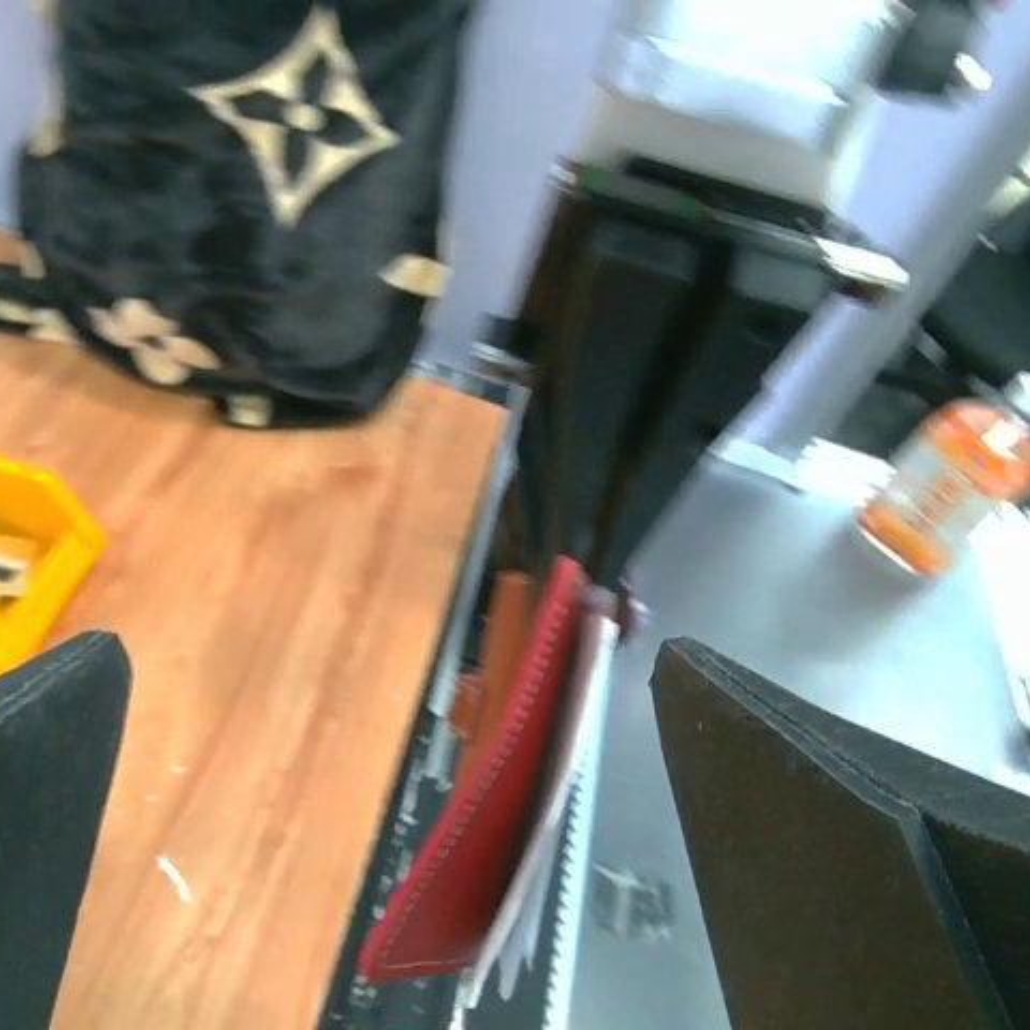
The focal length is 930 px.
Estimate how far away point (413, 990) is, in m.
0.555
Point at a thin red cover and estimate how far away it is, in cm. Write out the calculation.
Location: (428, 934)
Edges: (406, 978), (575, 641)
Size in the image = √((575 - 406)² + (978 - 641)²) = 377 px
True size ≈ 8.4 cm
Depth = focal length × true size / size in the image = 930 × 8.4 / 377 = 20.7 cm
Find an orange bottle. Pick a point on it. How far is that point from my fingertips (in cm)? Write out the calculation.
Where the fingertips would meet: pixel (381, 640), depth ≈ 14.9 cm
Orange bottle: pixel (973, 455), depth ≈ 80.7 cm
Ahead = object depth - fingertip depth = 80.7 - 14.9 = 65.8 cm
Right of the fingertips ≈ 51.7 cm
Down from the fingertips ≈ -7.9 cm
Straight-line distance = √(ahead² + right² + down²) = √(65.8² + 51.7² + (-7.9)²) = 84.1 cm
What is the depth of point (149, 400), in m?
0.837
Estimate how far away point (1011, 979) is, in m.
0.060
